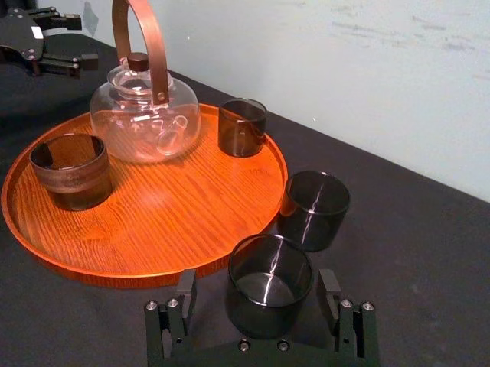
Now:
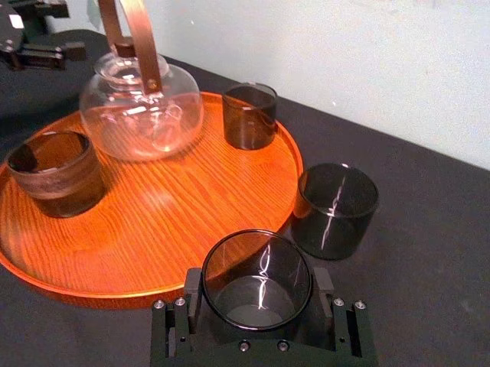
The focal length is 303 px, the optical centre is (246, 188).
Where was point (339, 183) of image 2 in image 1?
[318, 187]
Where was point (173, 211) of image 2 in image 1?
[175, 207]
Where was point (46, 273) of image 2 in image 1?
[65, 257]
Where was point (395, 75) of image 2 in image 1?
[366, 98]
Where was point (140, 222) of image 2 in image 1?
[146, 216]
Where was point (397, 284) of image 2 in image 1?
[363, 271]
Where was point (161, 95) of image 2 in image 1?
[166, 105]
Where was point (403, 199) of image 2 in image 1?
[369, 204]
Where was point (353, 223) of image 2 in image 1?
[328, 222]
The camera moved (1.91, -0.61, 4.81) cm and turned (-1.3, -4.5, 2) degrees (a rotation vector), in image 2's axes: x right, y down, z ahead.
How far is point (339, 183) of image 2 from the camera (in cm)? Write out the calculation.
Match in image 1: (318, 187)
Lens distortion: small
Corrected for the turn = (318, 187) rotated by (1.3, 4.5, -2) degrees = (344, 177)
Shift in y = 177 − 183 = -6 px, too small to triangulate
Depth ≈ 27.5 cm
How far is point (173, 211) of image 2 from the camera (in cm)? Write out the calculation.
Match in image 1: (175, 207)
Lens distortion: small
Corrected for the turn = (175, 207) rotated by (1.3, 4.5, -2) degrees = (200, 202)
Shift in x = 200 − 173 = 27 px
Pixels from centre = 200 − 246 = -46 px
Depth = (focal length × move right − pixels from centre × move ahead) ÷ shift = (303 × 1.91 − (-46) × 4.81) ÷ 27 = (578.73 − (-221.26)) ÷ 27 = 799.99 ÷ 27 = 29.6 cm
